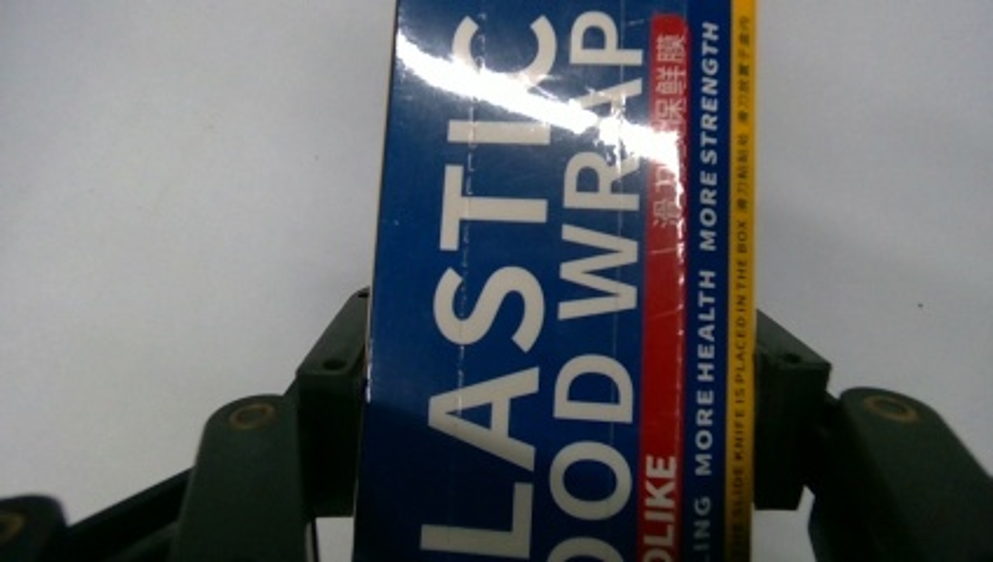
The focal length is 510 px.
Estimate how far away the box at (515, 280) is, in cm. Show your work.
Physical size ≈ 4.2 cm
Edge pixels: (375, 279), (752, 282)
Size in the image = √((752 − 375)² + (282 − 279)²) = 377 px
Depth = focal length × physical size / size in the image = 510 × 4.2 / 377 = 5.7 cm
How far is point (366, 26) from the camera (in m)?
0.127
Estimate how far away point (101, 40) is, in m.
0.125
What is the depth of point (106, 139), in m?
0.123
